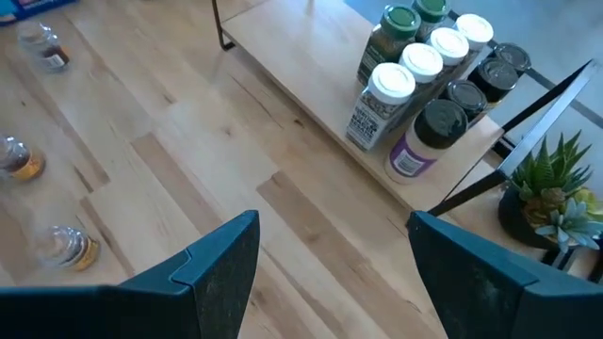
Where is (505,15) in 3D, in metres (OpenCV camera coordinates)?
(1.248, -0.979, 1.900)

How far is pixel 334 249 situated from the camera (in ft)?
1.251

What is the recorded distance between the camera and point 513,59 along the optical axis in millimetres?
336

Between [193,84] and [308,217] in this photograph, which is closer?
[308,217]

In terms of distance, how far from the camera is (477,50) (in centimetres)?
35.6

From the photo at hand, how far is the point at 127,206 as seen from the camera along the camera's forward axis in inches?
14.74

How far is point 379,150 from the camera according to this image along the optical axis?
1.279ft

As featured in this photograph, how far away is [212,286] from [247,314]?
1.015 feet

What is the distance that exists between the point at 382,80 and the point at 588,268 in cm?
38.2

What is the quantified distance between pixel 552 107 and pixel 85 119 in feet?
1.798

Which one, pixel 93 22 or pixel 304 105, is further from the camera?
pixel 93 22

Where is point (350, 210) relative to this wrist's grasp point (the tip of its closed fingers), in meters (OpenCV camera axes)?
(0.048, 0.034, 0.296)

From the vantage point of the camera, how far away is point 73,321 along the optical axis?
0.035 m

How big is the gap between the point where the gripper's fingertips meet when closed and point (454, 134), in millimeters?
222

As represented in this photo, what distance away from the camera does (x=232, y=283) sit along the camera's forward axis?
0.256 ft

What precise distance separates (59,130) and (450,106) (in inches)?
19.12

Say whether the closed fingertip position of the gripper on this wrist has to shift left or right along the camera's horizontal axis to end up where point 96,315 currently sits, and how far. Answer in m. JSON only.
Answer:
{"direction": "left", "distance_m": 0.035}

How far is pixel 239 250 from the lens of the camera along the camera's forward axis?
3.26 inches

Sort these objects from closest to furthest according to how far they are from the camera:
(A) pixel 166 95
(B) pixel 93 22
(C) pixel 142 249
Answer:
(C) pixel 142 249 < (A) pixel 166 95 < (B) pixel 93 22

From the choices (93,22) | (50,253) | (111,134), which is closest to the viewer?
(50,253)

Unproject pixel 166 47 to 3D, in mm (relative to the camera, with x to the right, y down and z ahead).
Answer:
(-227, -198, 486)

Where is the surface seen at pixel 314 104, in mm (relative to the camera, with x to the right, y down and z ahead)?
(10, -91, 414)

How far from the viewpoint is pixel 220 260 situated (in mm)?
70

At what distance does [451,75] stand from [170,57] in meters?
0.413

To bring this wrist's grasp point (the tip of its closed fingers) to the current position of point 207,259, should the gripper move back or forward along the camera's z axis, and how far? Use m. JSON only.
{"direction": "back", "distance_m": 0.041}

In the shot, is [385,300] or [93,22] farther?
[93,22]

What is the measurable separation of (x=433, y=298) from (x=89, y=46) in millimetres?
584
